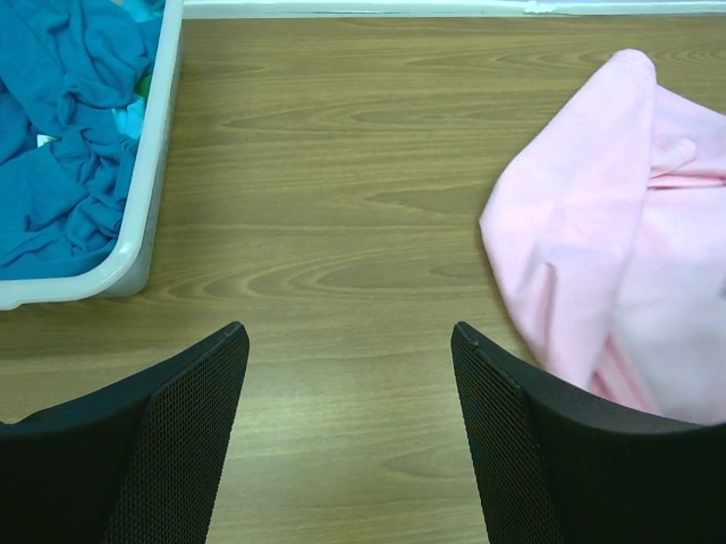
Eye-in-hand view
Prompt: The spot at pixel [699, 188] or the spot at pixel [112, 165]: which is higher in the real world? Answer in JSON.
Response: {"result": "spot at pixel [112, 165]"}

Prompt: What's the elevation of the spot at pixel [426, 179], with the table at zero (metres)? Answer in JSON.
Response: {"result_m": 0.000}

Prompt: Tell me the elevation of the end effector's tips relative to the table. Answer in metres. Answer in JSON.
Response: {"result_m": 0.197}

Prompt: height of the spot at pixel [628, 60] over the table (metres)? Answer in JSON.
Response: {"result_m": 0.033}

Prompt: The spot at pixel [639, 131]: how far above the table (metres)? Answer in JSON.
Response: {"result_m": 0.027}

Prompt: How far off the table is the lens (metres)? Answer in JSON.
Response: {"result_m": 0.343}

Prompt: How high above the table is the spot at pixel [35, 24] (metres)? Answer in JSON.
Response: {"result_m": 0.068}

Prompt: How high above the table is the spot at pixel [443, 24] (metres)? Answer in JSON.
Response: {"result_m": 0.000}

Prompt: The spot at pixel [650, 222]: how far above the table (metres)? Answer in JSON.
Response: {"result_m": 0.022}

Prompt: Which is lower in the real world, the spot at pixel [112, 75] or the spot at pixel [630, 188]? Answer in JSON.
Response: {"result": "spot at pixel [630, 188]"}

